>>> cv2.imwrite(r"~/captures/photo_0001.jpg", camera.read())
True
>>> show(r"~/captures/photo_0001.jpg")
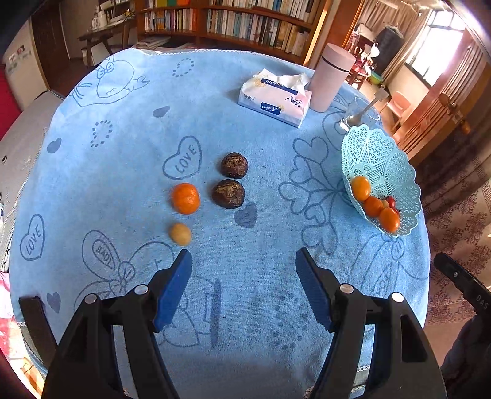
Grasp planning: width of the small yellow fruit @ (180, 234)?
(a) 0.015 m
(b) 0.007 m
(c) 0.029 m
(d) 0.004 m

(c) 0.029 m

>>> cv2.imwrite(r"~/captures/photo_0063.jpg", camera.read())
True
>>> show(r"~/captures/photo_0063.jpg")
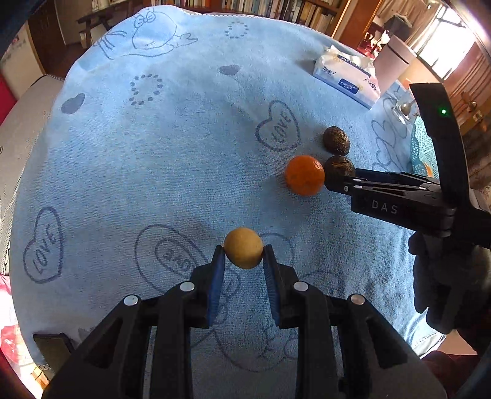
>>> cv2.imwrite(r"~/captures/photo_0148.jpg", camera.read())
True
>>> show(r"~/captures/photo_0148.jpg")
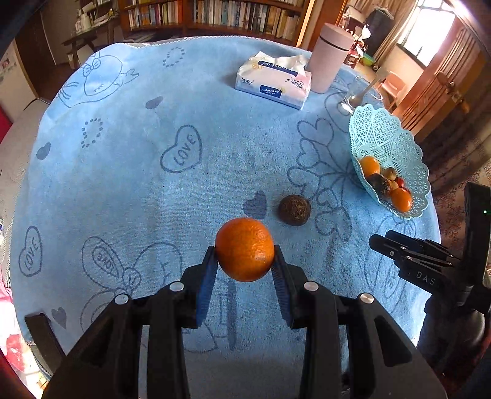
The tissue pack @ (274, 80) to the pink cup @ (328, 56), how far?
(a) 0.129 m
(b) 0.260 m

(a) 0.129 m

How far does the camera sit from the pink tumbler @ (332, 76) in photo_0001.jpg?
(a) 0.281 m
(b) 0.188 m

(a) 0.281 m

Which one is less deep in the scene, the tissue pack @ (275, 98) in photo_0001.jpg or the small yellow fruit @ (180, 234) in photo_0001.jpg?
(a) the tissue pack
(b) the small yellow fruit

(b) the small yellow fruit

